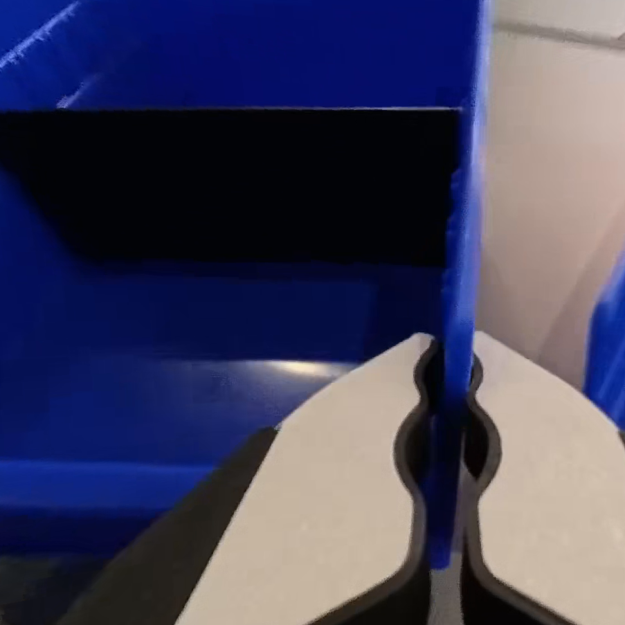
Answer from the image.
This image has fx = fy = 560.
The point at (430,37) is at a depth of 316 mm.
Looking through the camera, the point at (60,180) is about 272 mm away.
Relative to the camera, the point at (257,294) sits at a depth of 264 mm.
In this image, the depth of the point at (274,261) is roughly 277 mm.
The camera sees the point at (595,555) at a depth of 63 mm.
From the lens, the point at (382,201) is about 239 mm away.
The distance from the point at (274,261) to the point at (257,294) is 22 mm.
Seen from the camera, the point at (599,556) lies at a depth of 63 mm.
